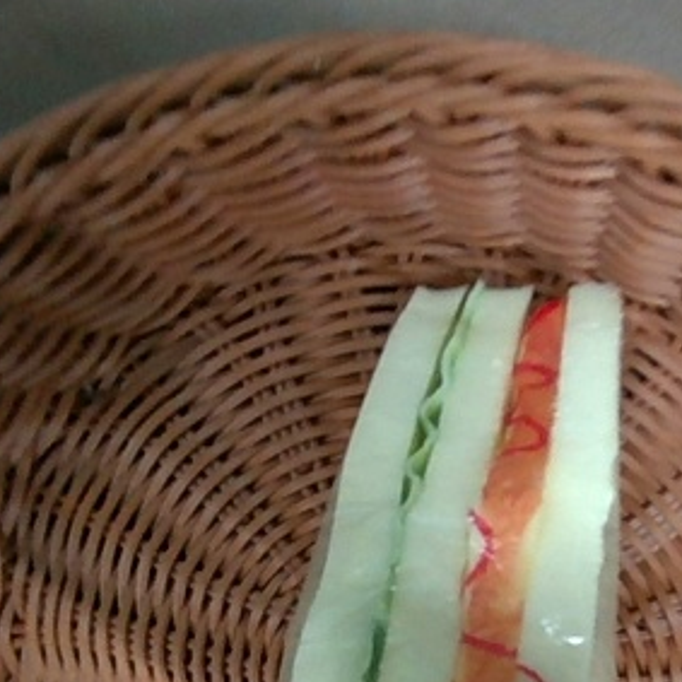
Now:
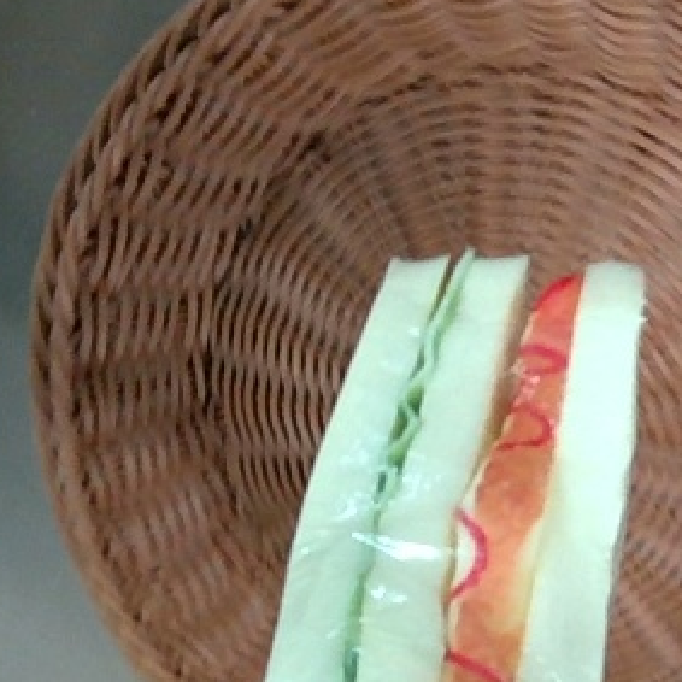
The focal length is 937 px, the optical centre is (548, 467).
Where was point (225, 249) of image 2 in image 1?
[57, 416]
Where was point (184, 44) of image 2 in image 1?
[45, 164]
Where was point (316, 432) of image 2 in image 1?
[157, 666]
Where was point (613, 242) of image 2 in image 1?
hidden
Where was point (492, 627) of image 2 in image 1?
moved
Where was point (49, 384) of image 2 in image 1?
out of view
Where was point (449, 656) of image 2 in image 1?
moved
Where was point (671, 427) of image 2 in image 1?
out of view
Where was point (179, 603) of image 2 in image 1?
out of view
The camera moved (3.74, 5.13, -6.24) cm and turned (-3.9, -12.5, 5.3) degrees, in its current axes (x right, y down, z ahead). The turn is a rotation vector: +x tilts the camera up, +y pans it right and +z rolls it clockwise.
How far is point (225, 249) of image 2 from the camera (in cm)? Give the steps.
Match in image 1: (57, 416)
Lens distortion: small
With the camera's turn undone = (57, 416) rotated by (3.9, 12.5, -5.3) degrees = (287, 392)
Disparity in y = 392 - 249 = 143 px
Pixels from centre = 392 - 467 = -75 px
Depth = (focal length * move down - pixels from centre * move ahead) / disparity = (937 * 5.13 - (-75) * (-6.24)) / 143 = (4806.81 - 468) / 143 = 4338.81 / 143 = 30.3 cm
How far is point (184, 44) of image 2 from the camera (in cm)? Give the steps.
Match in image 1: (45, 164)
Lens distortion: small
With the camera's turn undone = (45, 164) rotated by (3.9, 12.5, -5.3) degrees = (250, 158)
Disparity in y = 158 - 44 = 114 px
Pixels from centre = 158 - 467 = -309 px
Depth = (focal length * move down - pixels from centre * move ahead) / disparity = (937 * 5.13 - (-309) * (-6.24)) / 114 = (4806.81 - 1928.16) / 114 = 2878.65 / 114 = 25.3 cm
